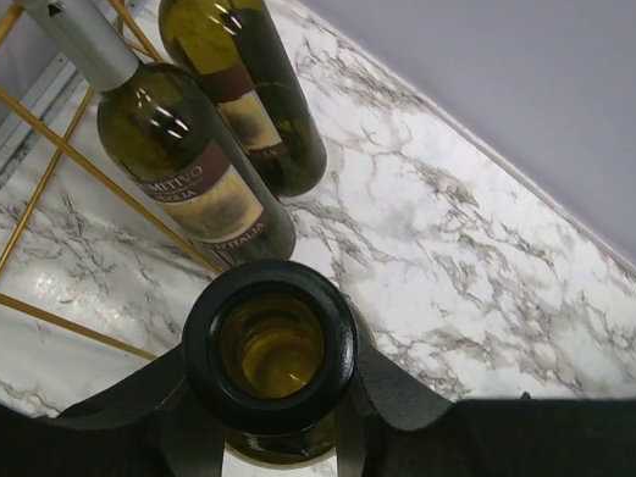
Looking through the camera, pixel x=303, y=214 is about 0.500 metres away.
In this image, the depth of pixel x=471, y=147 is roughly 0.625 metres.
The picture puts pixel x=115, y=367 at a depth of 0.394 metres.
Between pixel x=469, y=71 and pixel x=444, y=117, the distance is 0.070 metres.
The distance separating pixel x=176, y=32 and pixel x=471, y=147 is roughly 0.431 metres.
